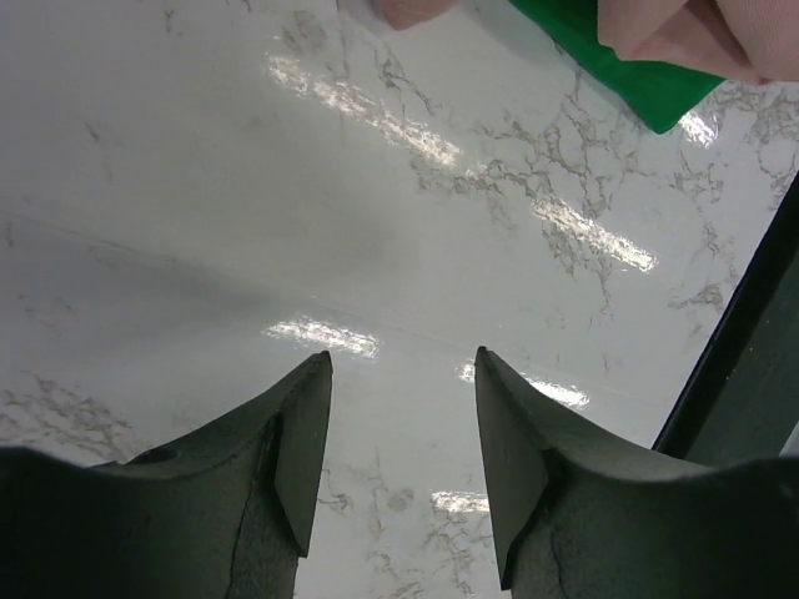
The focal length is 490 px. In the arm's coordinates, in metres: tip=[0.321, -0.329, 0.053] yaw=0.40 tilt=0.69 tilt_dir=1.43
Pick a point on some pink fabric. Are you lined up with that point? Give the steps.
Pink fabric: at (744, 40)
Spot straight below the gripper: (356, 317)
Offset right in the image ≈ 0.121 m
Offset up in the image ≈ 0.096 m
Image right, in the arm's axes = (cos(yaw), sin(yaw)) = (cos(0.40), sin(0.40)) = (0.921, 0.389)
Image up, in the arm's axes = (-sin(yaw), cos(yaw)) = (-0.389, 0.921)
Move = offset right × image right + offset up × image up = 0.121 × (0.921, 0.389) + 0.096 × (-0.389, 0.921) = (0.074, 0.135) m
Goal = tip + move = (0.321, -0.329) + (0.074, 0.135) = (0.395, -0.194) m
Distance to move = √(0.074² + 0.135²) = 0.154 m
Lined up (within 0.02 m)? 0.154 ≥ 0.02, so no
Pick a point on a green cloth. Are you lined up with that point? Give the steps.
Green cloth: at (658, 90)
Spot straight below the gripper: (356, 317)
Offset right in the image ≈ 0.126 m
Offset up in the image ≈ 0.085 m
Image right, in the arm's axes = (cos(yaw), sin(yaw)) = (cos(0.40), sin(0.40)) = (0.921, 0.389)
Image up, in the arm's axes = (-sin(yaw), cos(yaw)) = (-0.389, 0.921)
Move = offset right × image right + offset up × image up = 0.126 × (0.921, 0.389) + 0.085 × (-0.389, 0.921) = (0.083, 0.127) m
Goal = tip + move = (0.321, -0.329) + (0.083, 0.127) = (0.404, -0.202) m
Distance to move = √(0.083² + 0.127²) = 0.152 m
Lined up (within 0.02 m)? 0.152 ≥ 0.02, so no
